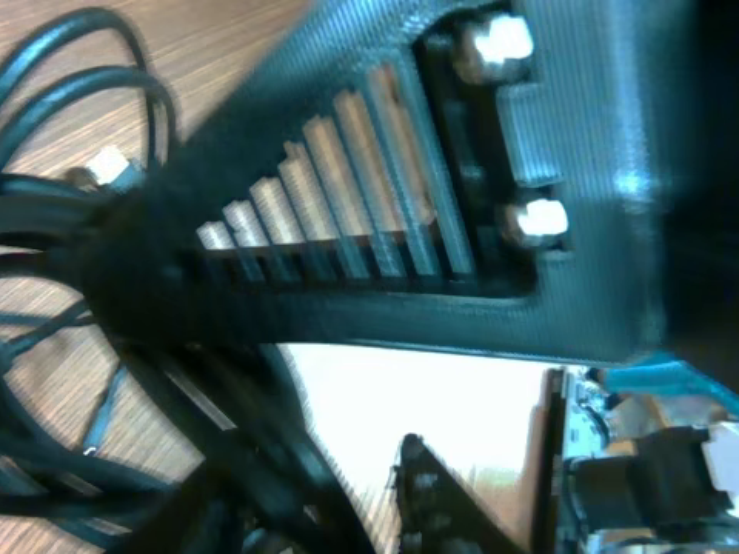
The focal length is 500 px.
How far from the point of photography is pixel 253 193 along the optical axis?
2.55 inches

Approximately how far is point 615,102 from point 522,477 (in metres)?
0.503

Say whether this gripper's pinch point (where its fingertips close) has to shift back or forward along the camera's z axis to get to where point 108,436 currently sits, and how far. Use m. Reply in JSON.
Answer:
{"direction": "forward", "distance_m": 0.158}

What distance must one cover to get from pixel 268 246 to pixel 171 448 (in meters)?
0.249

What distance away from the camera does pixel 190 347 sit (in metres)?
0.078

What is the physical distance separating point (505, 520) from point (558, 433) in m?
0.125

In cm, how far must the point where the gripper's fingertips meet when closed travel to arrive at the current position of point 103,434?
21.1

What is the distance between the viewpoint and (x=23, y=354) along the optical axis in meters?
0.239

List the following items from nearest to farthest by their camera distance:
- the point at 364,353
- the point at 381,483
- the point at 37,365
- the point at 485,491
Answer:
the point at 37,365 < the point at 381,483 < the point at 364,353 < the point at 485,491

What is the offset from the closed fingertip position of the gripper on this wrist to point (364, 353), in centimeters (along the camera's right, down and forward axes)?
(0.3, 2.7, 31.0)

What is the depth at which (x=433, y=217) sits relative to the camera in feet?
0.209

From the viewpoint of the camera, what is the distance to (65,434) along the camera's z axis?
0.239 meters

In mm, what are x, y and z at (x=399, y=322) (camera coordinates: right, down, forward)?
(4, 6, 69)

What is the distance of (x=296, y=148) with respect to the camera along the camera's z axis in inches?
2.44

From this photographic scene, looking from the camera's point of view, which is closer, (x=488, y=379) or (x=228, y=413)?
(x=228, y=413)

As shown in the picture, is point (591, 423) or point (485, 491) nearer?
point (485, 491)

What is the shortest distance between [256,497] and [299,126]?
0.186 feet

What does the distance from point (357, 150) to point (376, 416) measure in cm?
35.1

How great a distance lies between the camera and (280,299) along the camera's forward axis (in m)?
0.069

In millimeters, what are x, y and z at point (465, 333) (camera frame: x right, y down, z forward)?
(13, 8, 68)

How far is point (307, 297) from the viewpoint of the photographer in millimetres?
68

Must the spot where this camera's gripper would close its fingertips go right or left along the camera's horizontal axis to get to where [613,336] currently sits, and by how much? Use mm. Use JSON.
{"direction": "right", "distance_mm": 40}

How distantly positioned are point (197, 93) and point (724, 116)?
1.295 ft

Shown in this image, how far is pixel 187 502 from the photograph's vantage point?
6.3cm

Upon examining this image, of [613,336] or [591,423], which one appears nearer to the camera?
[613,336]

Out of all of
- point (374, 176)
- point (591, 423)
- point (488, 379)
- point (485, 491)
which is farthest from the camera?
point (591, 423)

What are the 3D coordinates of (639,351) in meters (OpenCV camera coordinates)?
(0.035, 0.010, 0.067)
